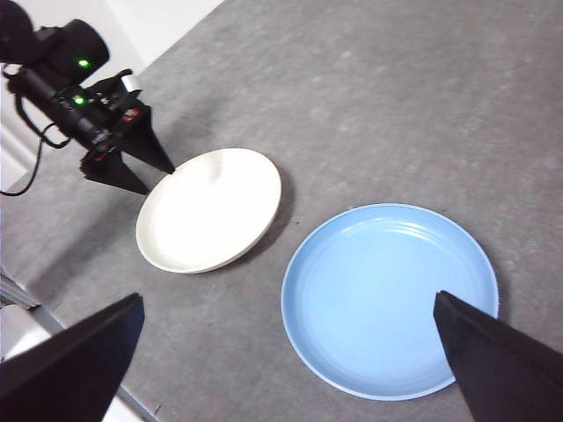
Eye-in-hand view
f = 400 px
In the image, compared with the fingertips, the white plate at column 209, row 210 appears higher.
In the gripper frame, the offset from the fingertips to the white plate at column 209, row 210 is 4.2 inches left, 4.9 inches down and 15.6 inches forward.
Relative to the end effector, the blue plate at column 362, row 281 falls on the right.
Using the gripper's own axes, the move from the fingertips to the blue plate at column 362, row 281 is 3.0 inches right, 5.7 inches down and 9.8 inches forward.
